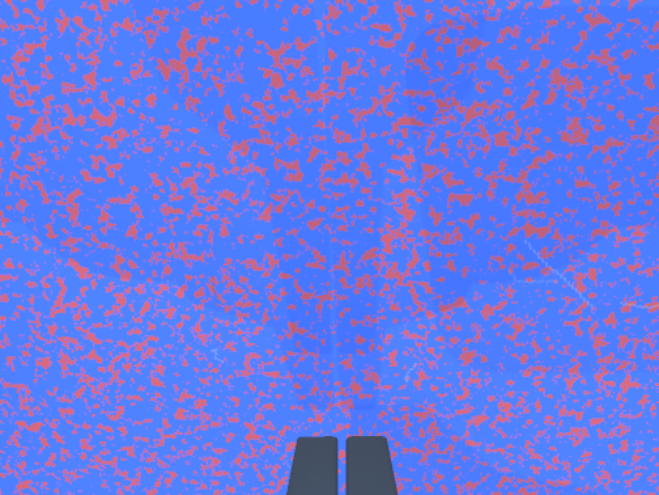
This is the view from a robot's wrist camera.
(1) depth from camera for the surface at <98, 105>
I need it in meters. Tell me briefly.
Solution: 0.098 metres from the camera.
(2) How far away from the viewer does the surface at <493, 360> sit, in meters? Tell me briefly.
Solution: Somewhere near 0.113 metres.
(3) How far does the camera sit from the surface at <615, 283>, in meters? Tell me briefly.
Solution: Roughly 0.107 metres from the viewpoint.
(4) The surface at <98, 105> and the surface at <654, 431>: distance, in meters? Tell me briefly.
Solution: Close to 0.089 metres.
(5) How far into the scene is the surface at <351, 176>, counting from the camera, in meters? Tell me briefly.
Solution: It's roughly 0.101 metres from the lens.
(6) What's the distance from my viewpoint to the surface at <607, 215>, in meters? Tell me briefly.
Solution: Its depth is about 0.103 metres.
